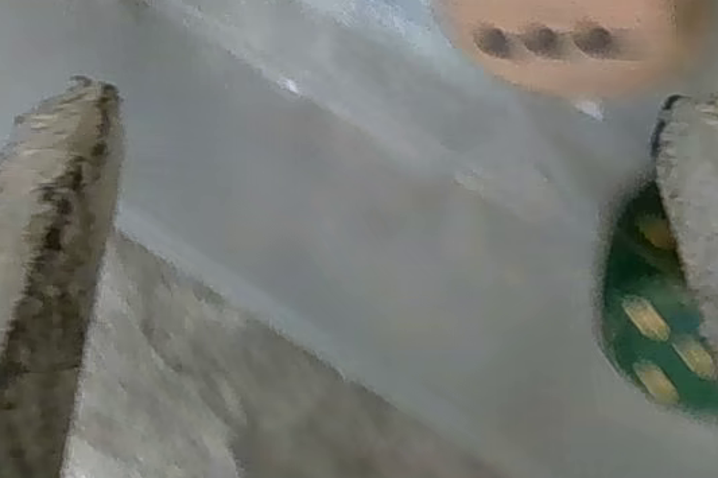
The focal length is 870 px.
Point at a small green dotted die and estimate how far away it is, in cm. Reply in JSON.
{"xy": [649, 313], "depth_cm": 22.2}
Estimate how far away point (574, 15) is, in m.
0.184
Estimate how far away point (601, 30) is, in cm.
18.6
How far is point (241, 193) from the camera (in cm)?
29.1
